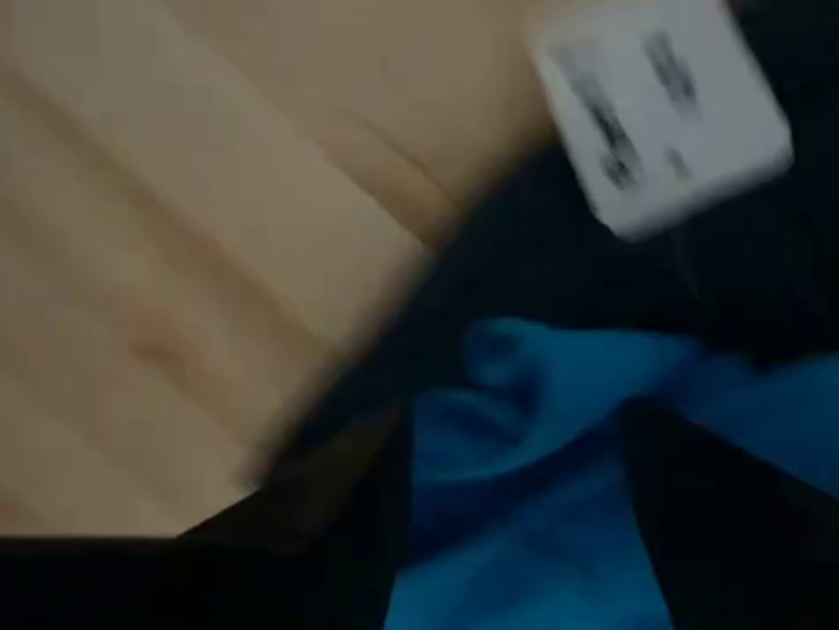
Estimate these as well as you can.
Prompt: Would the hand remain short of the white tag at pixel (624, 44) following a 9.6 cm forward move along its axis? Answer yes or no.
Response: no

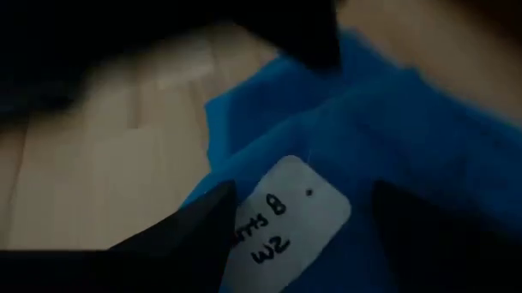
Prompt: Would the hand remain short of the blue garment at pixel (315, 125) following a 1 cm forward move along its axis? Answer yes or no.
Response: yes

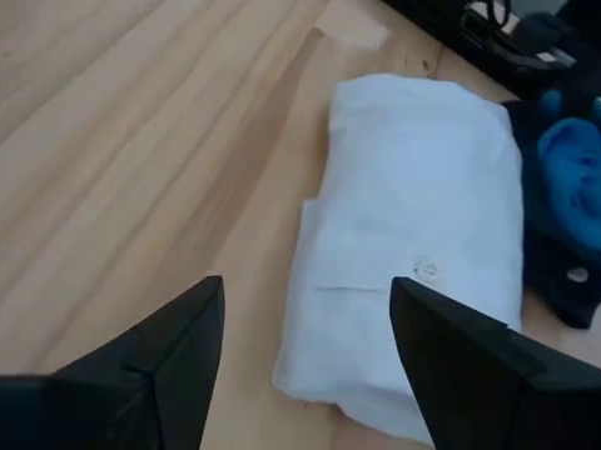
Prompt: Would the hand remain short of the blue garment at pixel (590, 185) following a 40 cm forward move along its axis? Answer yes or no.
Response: no

